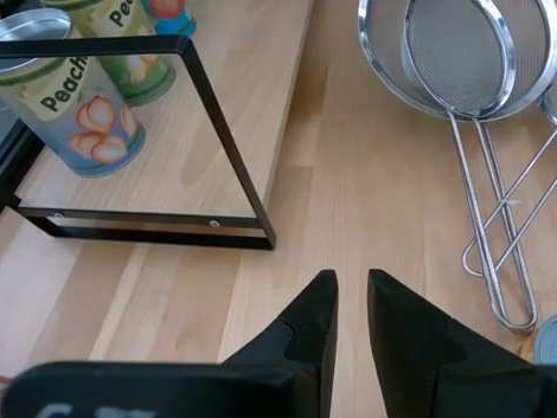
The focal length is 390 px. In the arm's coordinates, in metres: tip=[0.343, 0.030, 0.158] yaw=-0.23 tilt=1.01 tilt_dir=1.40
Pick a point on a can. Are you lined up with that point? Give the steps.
Can: at (58, 92)
Spot straight below the gripper: (355, 407)
Gap right in the image ≈ -0.180 m
Gap up in the image ≈ 0.162 m
Image right, in the arm's axes = (cos(yaw), sin(yaw)) = (cos(-0.23), sin(-0.23)) = (0.974, -0.228)
Image up, in the arm's axes = (-sin(yaw), cos(yaw)) = (0.228, 0.974)
Move = gap right × image right + gap up × image up = -0.180 × (0.974, -0.228) + 0.162 × (0.228, 0.974) = (-0.138, 0.199) m
New position = tip + move = (0.343, 0.030) + (-0.138, 0.199) = (0.205, 0.229) m
Distance to move = √((-0.138)² + 0.199²) = 0.242 m
Lined up (within 0.02 m)? 0.242 ≥ 0.02, so no
